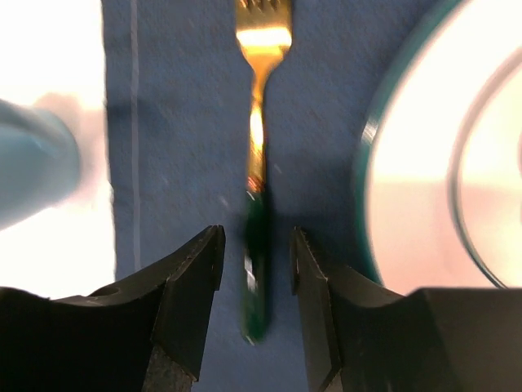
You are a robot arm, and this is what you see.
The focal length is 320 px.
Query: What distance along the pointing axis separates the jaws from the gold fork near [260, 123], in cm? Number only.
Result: 3.2
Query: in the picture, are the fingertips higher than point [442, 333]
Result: yes
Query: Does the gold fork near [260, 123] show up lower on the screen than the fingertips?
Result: no
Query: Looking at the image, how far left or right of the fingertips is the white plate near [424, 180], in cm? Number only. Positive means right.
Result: 6.4
